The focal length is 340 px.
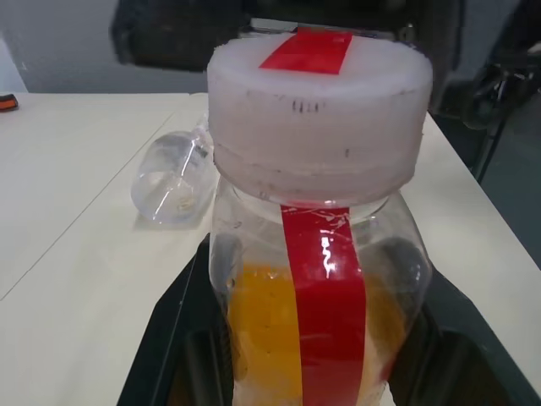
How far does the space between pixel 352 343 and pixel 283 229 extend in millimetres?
23

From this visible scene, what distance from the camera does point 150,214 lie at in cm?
27.7

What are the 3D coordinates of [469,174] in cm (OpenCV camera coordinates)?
(21.6, -3.5, 36.3)

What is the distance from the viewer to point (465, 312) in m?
0.063

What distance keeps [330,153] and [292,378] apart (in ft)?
0.136

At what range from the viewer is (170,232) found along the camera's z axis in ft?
0.941

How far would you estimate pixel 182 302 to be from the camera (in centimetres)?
6.4

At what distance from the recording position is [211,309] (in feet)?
0.203

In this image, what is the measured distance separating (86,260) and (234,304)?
248 mm

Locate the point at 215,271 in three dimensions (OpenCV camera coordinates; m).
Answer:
(-0.011, 0.013, 0.066)

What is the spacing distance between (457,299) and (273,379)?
0.039m

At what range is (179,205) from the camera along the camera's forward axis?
0.923 feet

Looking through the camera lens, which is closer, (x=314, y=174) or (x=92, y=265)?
(x=314, y=174)

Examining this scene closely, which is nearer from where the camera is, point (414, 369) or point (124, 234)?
point (414, 369)

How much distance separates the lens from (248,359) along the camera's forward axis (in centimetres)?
6.4

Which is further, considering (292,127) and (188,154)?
(188,154)

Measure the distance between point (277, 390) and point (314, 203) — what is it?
0.123ft

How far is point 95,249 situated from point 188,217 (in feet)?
0.261

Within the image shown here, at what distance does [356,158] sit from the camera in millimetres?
54

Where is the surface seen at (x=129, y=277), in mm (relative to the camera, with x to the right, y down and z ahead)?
(-104, 53, 247)

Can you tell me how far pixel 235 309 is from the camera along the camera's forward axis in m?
0.061
